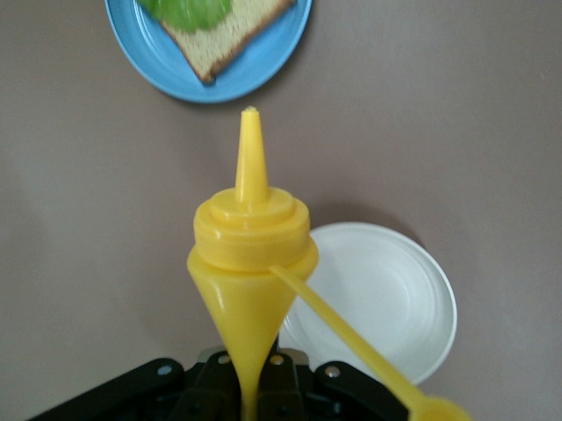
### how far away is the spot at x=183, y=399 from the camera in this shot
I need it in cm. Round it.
9

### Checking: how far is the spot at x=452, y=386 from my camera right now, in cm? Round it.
37

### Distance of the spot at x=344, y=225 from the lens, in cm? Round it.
32

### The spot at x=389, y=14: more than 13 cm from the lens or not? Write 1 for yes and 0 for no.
1

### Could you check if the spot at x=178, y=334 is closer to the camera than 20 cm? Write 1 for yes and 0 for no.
0

